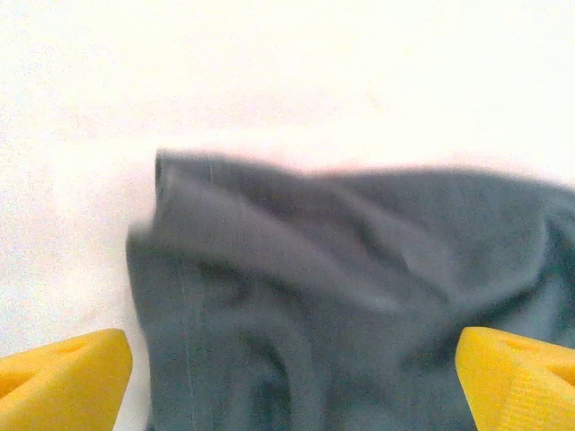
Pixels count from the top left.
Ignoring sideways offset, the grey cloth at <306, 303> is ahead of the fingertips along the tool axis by 36 mm.
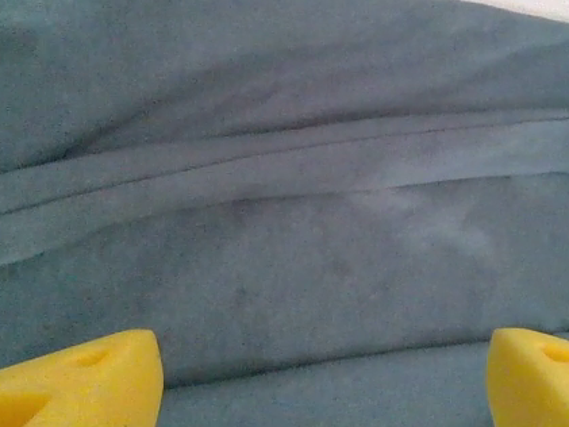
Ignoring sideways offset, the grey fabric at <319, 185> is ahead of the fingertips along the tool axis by 109 mm.
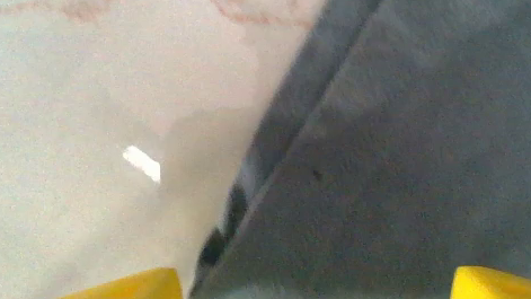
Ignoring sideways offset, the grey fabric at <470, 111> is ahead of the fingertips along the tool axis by 32 mm.
